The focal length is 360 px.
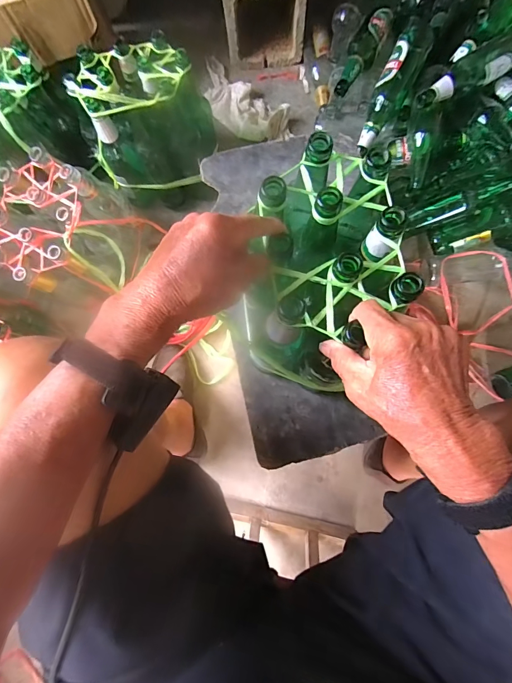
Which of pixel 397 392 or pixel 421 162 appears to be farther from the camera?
pixel 421 162

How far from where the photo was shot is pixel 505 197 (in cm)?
75.8

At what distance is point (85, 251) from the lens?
711 mm

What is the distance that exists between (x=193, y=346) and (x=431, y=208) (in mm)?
621

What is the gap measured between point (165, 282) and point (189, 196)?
668 mm

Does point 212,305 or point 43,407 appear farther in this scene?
point 212,305

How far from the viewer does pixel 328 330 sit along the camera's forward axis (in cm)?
34.3

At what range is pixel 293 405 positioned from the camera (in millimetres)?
573

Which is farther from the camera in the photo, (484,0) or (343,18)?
(343,18)

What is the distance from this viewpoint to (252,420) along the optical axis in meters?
0.574

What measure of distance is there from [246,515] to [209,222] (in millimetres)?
612

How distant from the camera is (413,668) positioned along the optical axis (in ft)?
1.057

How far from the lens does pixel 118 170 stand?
2.490 feet

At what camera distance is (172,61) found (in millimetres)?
669

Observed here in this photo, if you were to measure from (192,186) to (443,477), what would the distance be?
0.804 m

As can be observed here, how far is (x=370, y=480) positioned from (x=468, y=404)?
54.8 cm

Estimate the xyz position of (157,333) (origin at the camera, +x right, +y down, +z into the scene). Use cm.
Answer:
(-7.5, -0.6, 27.2)

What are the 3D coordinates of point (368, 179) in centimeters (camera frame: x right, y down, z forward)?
(11.9, -17.0, 37.5)

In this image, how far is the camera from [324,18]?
91.5 cm

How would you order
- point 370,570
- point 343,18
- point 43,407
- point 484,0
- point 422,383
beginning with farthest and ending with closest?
point 343,18, point 484,0, point 370,570, point 422,383, point 43,407

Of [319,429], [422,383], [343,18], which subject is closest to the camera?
[422,383]

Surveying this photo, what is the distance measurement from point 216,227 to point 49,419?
18.2 centimetres

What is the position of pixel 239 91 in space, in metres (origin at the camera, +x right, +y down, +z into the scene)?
(-0.042, -0.631, 0.900)
